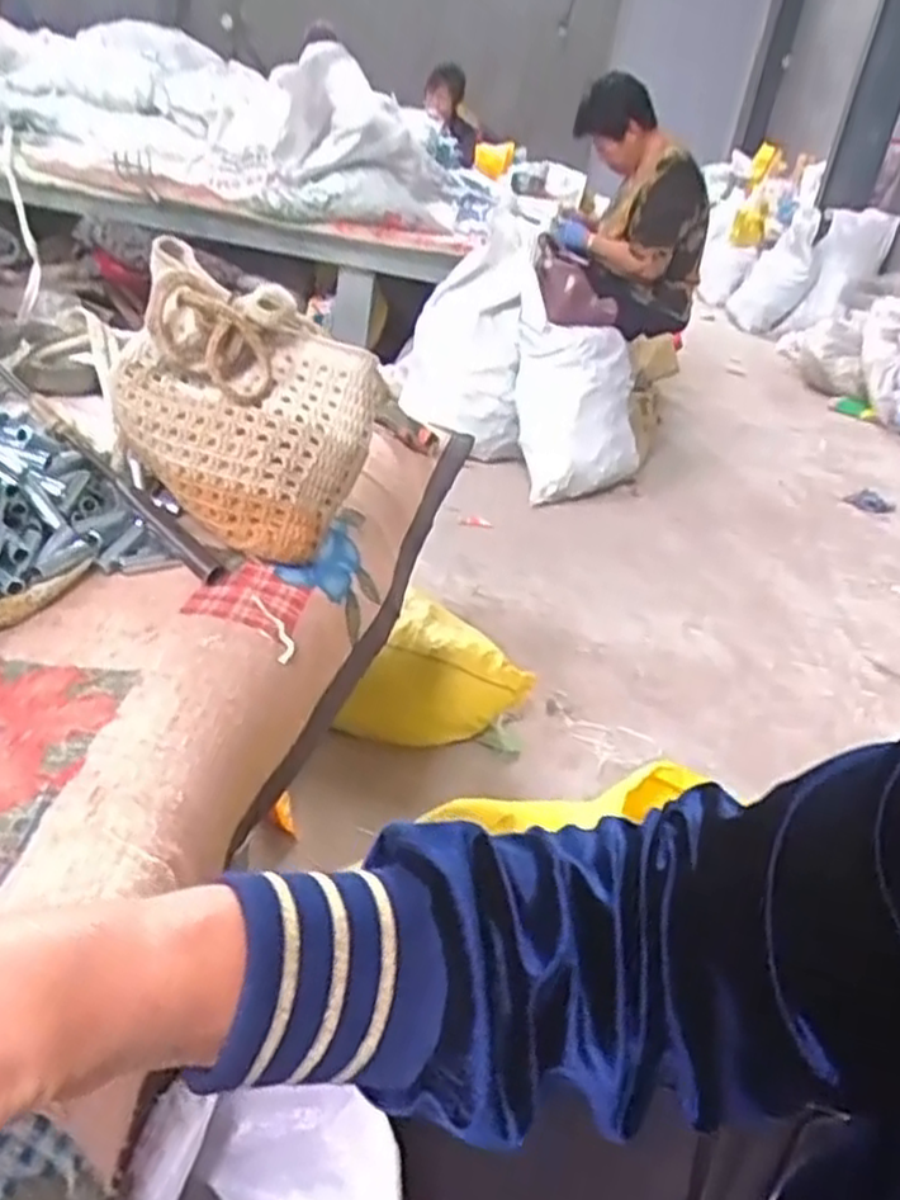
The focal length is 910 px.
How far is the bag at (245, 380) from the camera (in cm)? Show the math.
Edge pixels: (117, 357), (361, 470)
Real size: about 19.4 cm
Apparent size = sqrt((361 - 117)^2 + (470 - 357)^2) = 269 px
Distance = focal length * real size / apparent size = 910 * 19.4 / 269 = 65.6 cm
